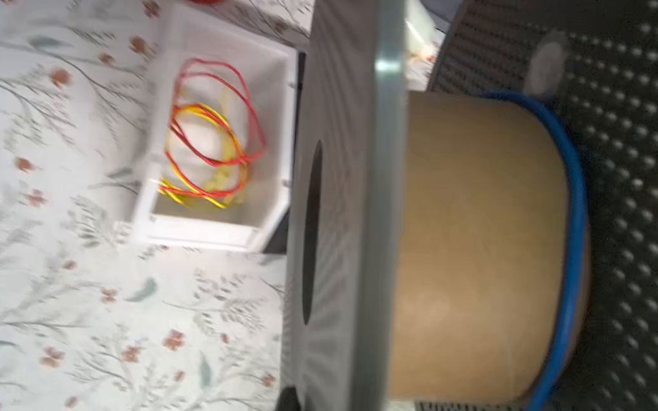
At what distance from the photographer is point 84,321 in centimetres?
34.0

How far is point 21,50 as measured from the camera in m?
0.326

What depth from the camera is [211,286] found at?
0.407 meters

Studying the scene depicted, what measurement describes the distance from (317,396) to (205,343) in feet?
1.181

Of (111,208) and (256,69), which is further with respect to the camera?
(256,69)

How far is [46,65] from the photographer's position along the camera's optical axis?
0.336m

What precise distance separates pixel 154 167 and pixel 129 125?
0.299 ft

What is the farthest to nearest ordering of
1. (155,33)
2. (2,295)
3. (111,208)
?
1. (155,33)
2. (111,208)
3. (2,295)

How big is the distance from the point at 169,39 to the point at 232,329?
0.254 meters

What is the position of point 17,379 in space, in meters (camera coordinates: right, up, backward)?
(-0.229, -0.118, -0.312)

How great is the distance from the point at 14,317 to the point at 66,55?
7.90 inches

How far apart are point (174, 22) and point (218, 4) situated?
0.127 meters

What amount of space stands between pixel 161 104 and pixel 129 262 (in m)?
0.135

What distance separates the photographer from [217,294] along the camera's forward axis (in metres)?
0.410

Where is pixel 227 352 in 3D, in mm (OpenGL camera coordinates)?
(-97, -128, -411)

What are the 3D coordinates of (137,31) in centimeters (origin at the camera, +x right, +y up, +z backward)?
(-18.3, 15.5, -38.3)

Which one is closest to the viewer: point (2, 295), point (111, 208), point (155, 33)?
point (2, 295)

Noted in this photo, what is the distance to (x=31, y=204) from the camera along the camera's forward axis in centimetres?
32.4

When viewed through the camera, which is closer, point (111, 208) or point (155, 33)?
point (111, 208)

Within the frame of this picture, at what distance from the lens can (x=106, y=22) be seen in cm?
36.7

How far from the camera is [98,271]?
0.349 metres

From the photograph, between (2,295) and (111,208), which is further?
(111,208)

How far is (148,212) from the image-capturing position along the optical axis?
326 millimetres
